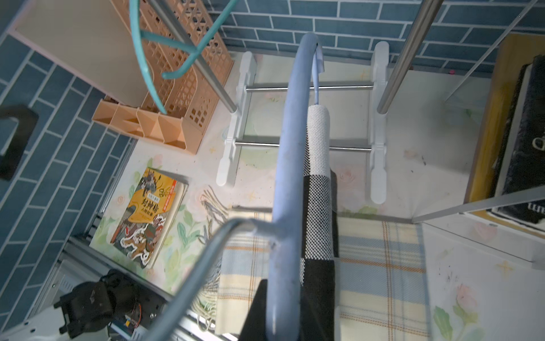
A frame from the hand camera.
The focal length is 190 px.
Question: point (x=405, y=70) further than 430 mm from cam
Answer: No

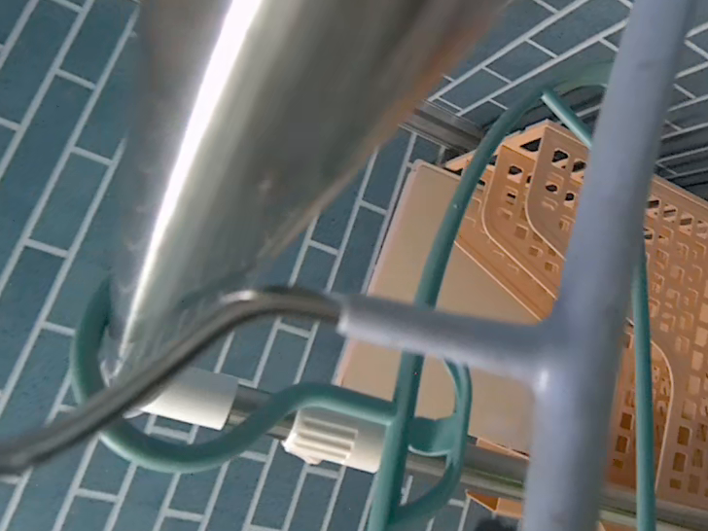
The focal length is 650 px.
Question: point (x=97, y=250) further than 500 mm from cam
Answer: Yes

